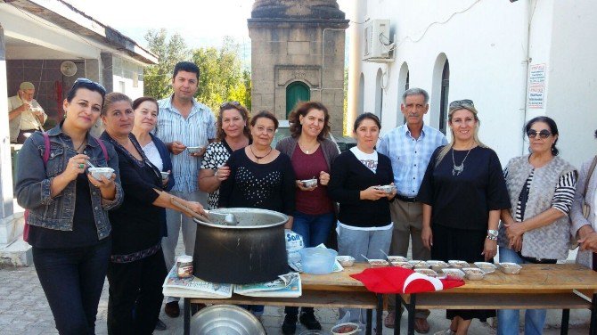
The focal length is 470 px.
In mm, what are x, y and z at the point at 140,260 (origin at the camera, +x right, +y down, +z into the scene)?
(-1095, 645, 3277)

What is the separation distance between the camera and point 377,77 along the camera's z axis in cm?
1485

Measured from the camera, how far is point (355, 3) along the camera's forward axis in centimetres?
1862

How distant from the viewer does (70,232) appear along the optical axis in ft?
8.89

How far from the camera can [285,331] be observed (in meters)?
4.20

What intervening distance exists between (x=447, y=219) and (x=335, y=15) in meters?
11.2

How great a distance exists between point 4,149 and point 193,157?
302cm

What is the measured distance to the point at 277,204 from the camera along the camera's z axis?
12.4 feet

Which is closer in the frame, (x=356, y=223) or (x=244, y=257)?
(x=244, y=257)

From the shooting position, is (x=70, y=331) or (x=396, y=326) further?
(x=396, y=326)

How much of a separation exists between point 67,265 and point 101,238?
23 cm

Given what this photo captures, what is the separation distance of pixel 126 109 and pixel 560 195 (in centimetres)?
316

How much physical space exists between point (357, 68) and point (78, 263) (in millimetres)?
17259

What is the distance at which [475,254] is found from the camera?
377cm

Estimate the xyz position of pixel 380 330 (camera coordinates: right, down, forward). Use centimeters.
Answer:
(55, 109, 317)

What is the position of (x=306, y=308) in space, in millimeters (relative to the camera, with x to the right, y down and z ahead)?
(78, 1294, 4336)

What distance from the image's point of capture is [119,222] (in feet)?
10.4

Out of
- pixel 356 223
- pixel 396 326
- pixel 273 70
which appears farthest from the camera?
pixel 273 70

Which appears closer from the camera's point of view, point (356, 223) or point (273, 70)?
point (356, 223)

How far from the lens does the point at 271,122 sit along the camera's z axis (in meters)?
3.86

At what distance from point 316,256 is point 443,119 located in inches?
260

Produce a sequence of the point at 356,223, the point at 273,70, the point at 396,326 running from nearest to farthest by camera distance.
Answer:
the point at 396,326
the point at 356,223
the point at 273,70

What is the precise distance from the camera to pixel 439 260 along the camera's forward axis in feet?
12.5
